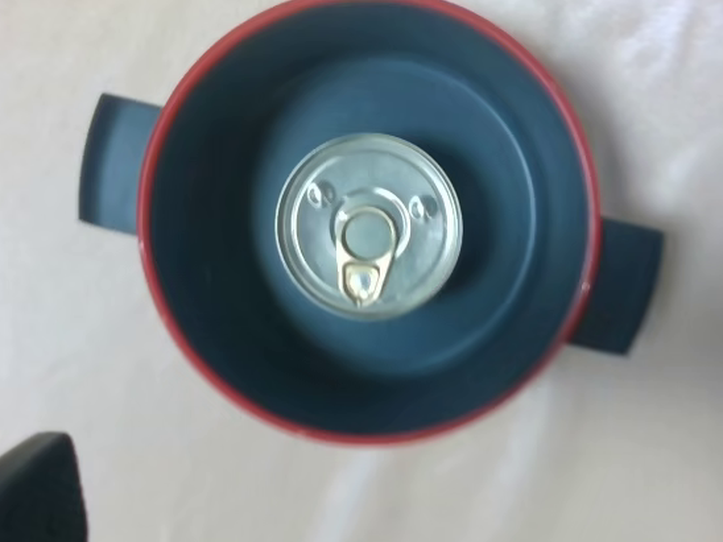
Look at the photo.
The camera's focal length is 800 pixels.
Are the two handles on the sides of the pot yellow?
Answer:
No, the handles are dark blue.
What's the camera depth reading for the pot at (x=546, y=110)? Report lengths in inches. A rough figure will do. Write numbers in words.
Answer:
eleven inches
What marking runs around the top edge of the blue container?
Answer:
A red rim
What's the camera's distance to the can at (x=370, y=226)? Report lengths in inches. A rough figure will do. Write numbers in words.
Answer:
twelve inches
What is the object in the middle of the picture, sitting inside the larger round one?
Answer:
It is a metal can with a pull tab on its lid.
